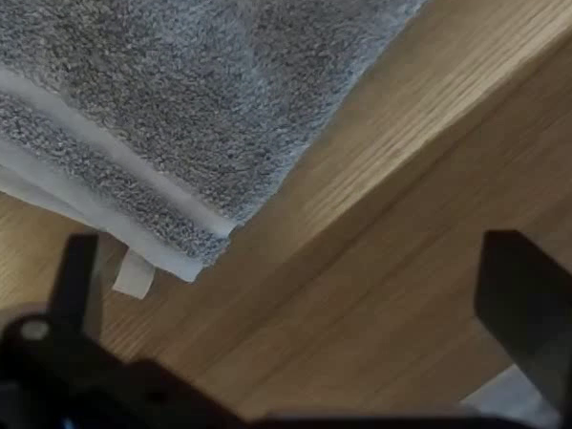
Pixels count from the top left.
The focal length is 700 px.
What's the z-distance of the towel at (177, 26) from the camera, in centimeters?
30.0 centimeters
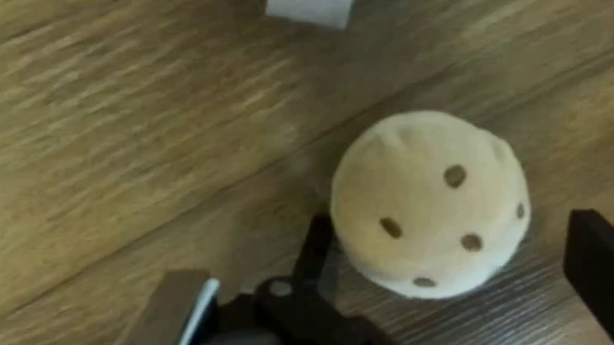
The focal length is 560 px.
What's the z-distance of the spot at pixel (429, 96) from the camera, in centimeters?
15.4 centimeters
